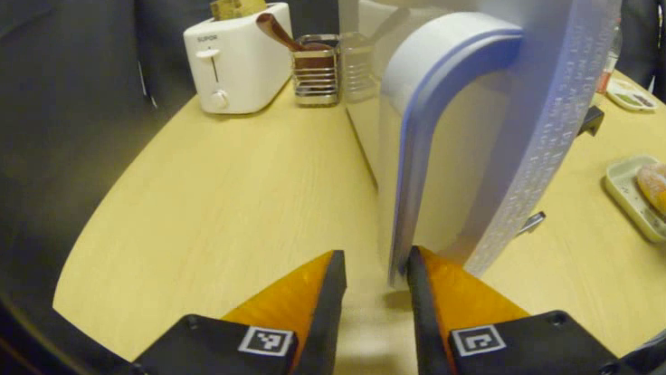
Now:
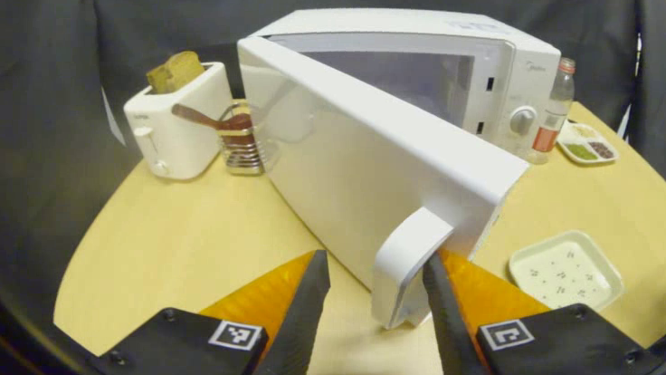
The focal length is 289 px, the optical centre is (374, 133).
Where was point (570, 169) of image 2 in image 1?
[621, 113]
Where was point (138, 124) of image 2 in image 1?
[202, 47]
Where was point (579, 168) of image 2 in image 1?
[628, 113]
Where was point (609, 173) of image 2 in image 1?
[652, 119]
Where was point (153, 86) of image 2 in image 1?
[216, 16]
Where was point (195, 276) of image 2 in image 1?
[275, 207]
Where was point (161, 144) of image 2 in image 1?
[224, 70]
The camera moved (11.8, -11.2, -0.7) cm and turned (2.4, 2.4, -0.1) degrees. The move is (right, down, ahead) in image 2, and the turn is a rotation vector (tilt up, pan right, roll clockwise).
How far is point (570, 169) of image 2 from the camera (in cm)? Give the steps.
Same point in image 1: (621, 113)
Lens distortion: too large to triangulate
Depth by eye: about 49.3 cm
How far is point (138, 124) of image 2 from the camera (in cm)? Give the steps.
Same point in image 1: (202, 47)
Lens distortion: too large to triangulate
Depth by eye: about 36.2 cm
